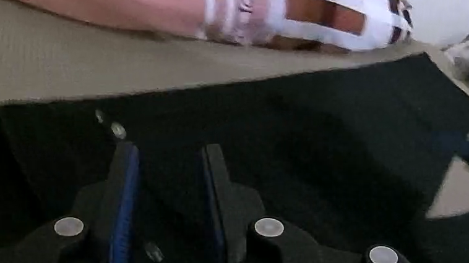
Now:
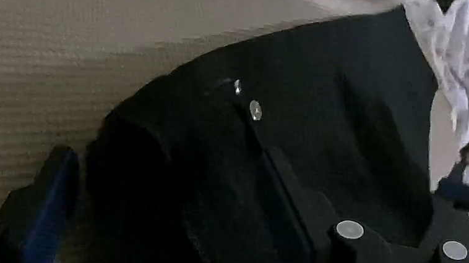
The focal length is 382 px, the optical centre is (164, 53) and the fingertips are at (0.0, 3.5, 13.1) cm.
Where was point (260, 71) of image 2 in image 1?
[125, 106]
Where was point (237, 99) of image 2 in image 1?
[96, 123]
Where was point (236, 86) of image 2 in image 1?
[99, 117]
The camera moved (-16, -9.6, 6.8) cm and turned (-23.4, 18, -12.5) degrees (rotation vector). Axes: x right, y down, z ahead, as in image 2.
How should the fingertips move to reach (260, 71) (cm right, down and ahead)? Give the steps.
Same point in image 1: (125, 106)
Lens distortion: small
Corrected for the turn = (125, 106) rotated by (23.4, -18, 12.5) degrees = (-3, -81)
Parallax in x = -3 − 260 = -263 px
Pixels from centre = -3 − 164 = -167 px
Depth = (focal length × move right − pixels from centre × move ahead) / parallax = (382 × (-16) − (-167) × 6.8) / (-263) = (-6112 − (-1135.6)) / (-263) = -4976.4 / (-263) = 18.9 cm
Right of the camera ≈ 4.9 cm
Down from the camera ≈ 0.9 cm
Offset = (right, down, depth) − fingertips = (4.9, 0.9, 18.9) − (0.0, 3.5, 13.1) = (4.9, -2.6, 5.8) cm
Between the fingers? no
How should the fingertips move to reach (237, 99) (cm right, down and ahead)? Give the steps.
Same point in image 1: (96, 123)
Lens distortion: small
Corrected for the turn = (96, 123) rotated by (23.4, -18, 12.5) degrees = (-41, -70)
Parallax in x = -41 − 237 = -278 px
Pixels from centre = -41 − 164 = -205 px
Depth = (focal length × move right − pixels from centre × move ahead) / parallax = (382 × (-16) − (-205) × 6.8) / (-278) = (-6112 − (-1394)) / (-278) = -4718 / (-278) = 17.0 cm
Right of the camera = (x − centre x) × depth / focal length = (237 − 164) × 17.0 / 382 = 3.2 cm
Down from the camera = (y − centre y) × depth / focal length = (99 − 53) × 17.0 / 382 = 2.0 cm
Offset = (right, down, depth) − fingertips = (3.2, 2.0, 17.0) − (0.0, 3.5, 13.1) = (3.2, -1.5, 3.9) cm
Between the fingers? no
